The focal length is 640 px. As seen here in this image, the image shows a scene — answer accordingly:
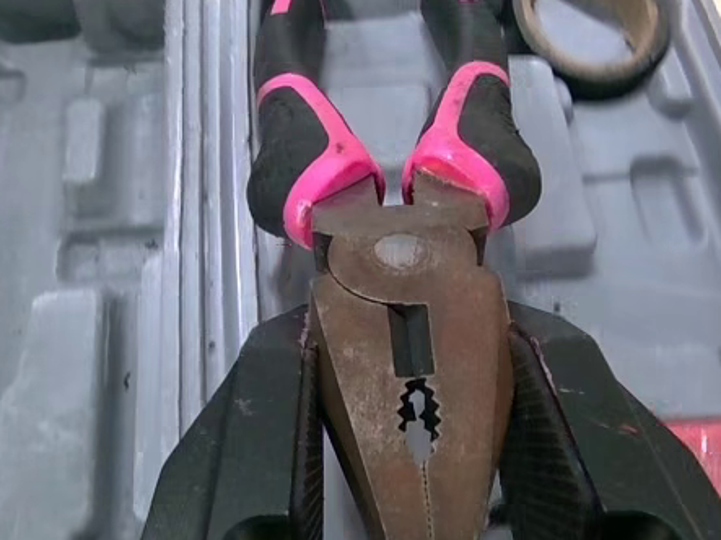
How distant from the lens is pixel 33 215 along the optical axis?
148 millimetres

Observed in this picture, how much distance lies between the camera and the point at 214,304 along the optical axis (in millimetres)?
132

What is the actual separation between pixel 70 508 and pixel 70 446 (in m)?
0.01

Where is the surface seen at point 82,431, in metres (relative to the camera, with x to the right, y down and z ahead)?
(-0.054, 0.032, 0.123)

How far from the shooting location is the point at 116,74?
0.17 m

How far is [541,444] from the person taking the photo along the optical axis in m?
0.07

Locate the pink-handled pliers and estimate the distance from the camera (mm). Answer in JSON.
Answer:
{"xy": [396, 306], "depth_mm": 81}

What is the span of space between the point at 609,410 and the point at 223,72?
0.12m

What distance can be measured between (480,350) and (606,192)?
0.09 m

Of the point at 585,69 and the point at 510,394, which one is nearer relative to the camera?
the point at 510,394

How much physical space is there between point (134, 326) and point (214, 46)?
0.07m

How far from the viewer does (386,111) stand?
0.533 feet

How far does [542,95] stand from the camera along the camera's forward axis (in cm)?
15.7

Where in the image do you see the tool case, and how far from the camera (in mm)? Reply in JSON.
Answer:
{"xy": [67, 353], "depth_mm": 129}

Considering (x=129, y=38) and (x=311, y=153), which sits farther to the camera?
(x=129, y=38)

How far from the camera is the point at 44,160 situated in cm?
15.5

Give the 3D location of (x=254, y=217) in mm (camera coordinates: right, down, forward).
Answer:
(-19, -9, 111)

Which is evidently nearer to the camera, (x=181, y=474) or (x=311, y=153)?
(x=181, y=474)

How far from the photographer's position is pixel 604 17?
0.569 feet
